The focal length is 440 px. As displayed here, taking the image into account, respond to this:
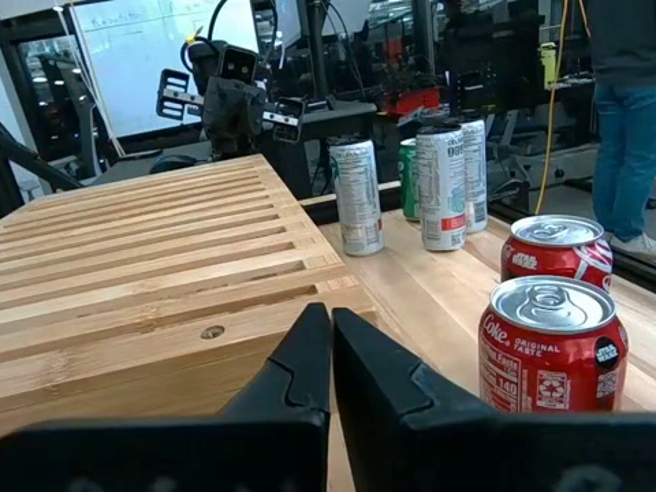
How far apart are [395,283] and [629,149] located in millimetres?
2118

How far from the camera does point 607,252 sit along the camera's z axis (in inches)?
11.52

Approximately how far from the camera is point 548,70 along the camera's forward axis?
7.901 ft

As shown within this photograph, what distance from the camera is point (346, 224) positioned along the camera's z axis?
1.991ft

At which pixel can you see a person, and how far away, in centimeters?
(643, 123), 202.5 centimeters

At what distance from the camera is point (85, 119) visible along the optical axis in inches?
109.87

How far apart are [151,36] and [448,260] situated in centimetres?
312.9

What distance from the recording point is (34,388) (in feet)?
0.42

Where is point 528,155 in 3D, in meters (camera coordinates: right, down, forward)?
(1.644, -0.750, 3.754)

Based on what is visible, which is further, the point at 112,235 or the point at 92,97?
the point at 92,97

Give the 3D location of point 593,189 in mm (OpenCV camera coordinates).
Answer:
(1379, -295, 2387)

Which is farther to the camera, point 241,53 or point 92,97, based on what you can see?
point 92,97

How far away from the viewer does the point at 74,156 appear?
10.859 ft

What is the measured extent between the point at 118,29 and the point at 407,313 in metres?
3.31

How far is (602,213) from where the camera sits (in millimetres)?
2377

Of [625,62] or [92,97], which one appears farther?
[92,97]

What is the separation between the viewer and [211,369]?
0.451 ft

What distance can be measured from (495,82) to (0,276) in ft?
8.32
